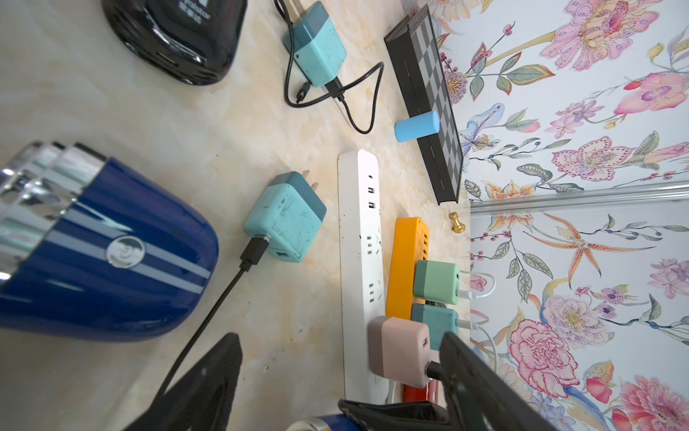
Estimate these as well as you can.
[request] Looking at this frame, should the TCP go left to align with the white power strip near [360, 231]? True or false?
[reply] False.
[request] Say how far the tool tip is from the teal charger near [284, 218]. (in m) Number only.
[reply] 0.079
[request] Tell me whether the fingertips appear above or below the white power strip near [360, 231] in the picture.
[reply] Below.
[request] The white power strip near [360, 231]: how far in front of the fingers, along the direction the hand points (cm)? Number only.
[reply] 12.7
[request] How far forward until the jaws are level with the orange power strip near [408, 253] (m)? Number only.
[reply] 0.190
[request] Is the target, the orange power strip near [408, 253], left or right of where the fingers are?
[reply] right
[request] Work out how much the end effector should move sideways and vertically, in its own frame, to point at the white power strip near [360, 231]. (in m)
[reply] 0.017 right and 0.028 down
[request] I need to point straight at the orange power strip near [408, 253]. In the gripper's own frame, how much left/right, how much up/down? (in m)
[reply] 0.086 right and 0.098 down
